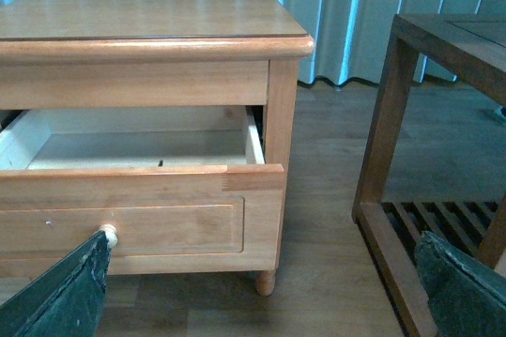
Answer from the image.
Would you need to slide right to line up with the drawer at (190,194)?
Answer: no
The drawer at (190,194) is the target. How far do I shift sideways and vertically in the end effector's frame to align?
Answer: left: 4.4 cm; down: 15.4 cm
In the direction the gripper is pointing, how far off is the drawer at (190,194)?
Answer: 23.3 cm
